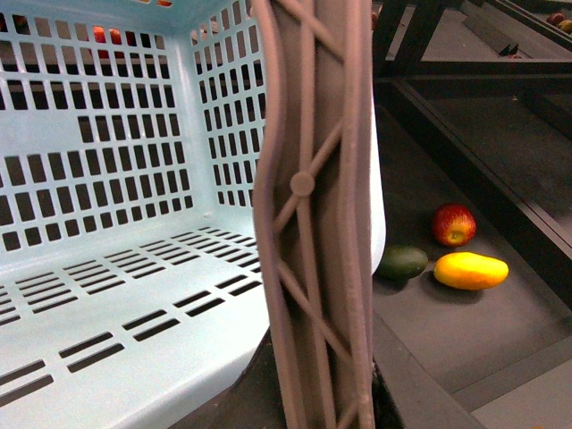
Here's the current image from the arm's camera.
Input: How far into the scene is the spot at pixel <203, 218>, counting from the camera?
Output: 367 millimetres.
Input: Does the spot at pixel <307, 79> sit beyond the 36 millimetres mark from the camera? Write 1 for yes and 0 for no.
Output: 1
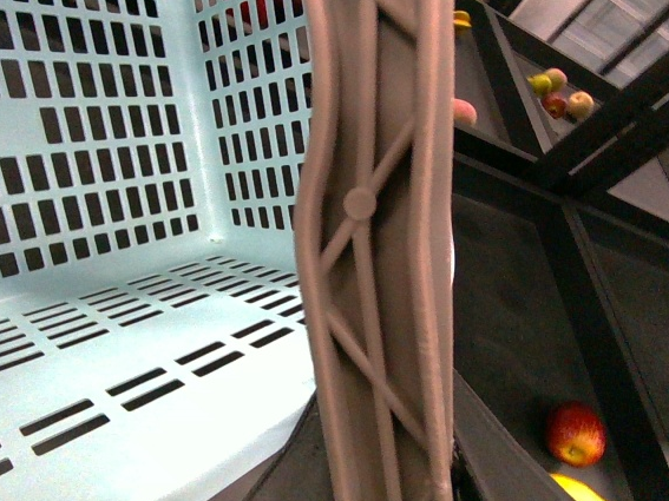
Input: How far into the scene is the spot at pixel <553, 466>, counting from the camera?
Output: 645 millimetres.
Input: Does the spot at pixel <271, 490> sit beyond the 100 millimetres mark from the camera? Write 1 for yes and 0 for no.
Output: 0
